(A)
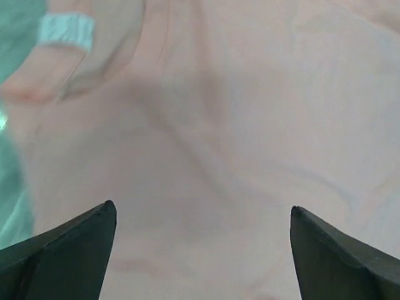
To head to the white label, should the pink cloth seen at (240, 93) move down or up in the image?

up

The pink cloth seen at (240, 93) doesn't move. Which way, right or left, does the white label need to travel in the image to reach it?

right

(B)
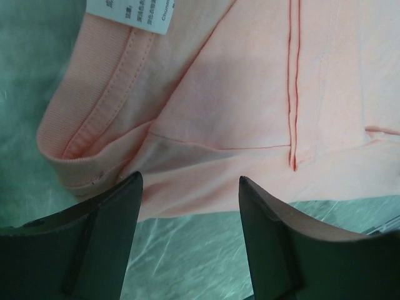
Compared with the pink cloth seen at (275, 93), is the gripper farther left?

Yes

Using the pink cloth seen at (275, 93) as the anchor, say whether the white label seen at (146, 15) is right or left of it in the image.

left

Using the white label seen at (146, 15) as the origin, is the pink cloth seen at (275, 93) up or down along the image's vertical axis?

down

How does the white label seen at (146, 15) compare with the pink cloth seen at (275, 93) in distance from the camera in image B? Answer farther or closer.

closer

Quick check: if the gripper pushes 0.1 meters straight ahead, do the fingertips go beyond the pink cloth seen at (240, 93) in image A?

No

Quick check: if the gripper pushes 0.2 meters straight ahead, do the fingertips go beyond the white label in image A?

Yes

